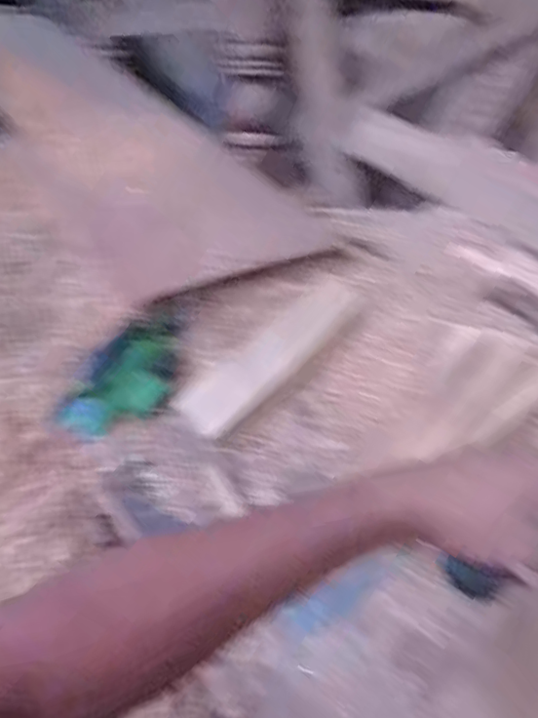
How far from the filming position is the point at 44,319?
3.579 ft

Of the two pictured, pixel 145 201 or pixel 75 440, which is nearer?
pixel 75 440

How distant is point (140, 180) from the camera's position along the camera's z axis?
1.81 metres

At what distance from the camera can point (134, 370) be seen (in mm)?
981

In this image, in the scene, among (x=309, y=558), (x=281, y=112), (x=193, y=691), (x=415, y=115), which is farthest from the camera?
(x=281, y=112)

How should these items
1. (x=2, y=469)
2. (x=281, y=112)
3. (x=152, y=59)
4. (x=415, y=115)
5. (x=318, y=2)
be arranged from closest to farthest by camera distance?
(x=2, y=469), (x=415, y=115), (x=318, y=2), (x=281, y=112), (x=152, y=59)

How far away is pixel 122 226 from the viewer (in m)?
1.71

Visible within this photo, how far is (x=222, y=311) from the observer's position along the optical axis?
3.370ft

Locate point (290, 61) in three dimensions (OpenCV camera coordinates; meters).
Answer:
(0.064, -0.869, 1.627)

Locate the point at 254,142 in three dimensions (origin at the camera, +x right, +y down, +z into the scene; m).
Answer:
(-0.045, -0.688, 1.772)

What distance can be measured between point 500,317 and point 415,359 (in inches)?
7.17

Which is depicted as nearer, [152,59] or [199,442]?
[199,442]

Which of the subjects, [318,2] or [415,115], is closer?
[415,115]

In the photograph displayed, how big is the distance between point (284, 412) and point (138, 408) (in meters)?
0.25

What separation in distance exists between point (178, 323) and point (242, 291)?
5.14 inches

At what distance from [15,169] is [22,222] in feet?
1.53

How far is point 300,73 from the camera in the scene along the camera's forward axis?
1637 mm

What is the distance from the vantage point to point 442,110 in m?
1.27

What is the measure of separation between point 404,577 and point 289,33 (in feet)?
4.93

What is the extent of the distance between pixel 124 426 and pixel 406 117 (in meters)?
1.00

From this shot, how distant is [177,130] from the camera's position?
1.90 metres

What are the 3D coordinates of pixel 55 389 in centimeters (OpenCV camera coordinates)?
(-37.5, 5.4, 97.4)

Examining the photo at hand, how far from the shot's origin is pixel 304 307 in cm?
98.1
